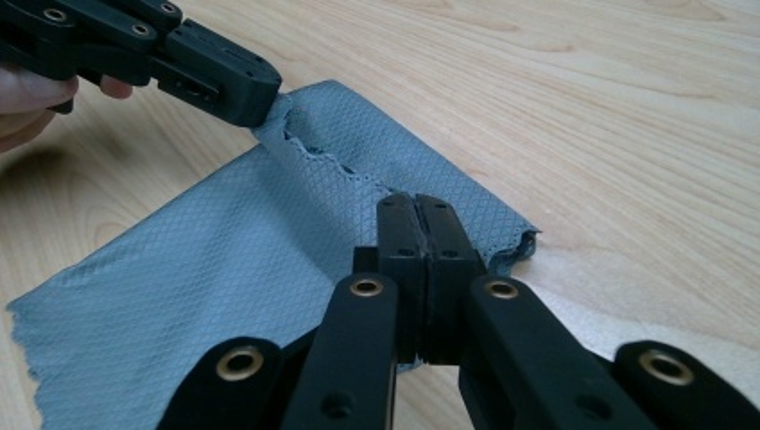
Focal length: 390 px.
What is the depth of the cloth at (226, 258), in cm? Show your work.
Real size ≈ 16.8 cm
Endpoints: (24, 349), (446, 160)
Apparent size = √((446 - 24)² + (349 - 160)²) = 462 px
Distance from the camera = focal length · real size / apparent size = 390 · 16.8 / 462 = 14.2 cm
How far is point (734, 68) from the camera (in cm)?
17.5
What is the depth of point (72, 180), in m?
0.193
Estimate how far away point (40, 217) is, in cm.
18.1
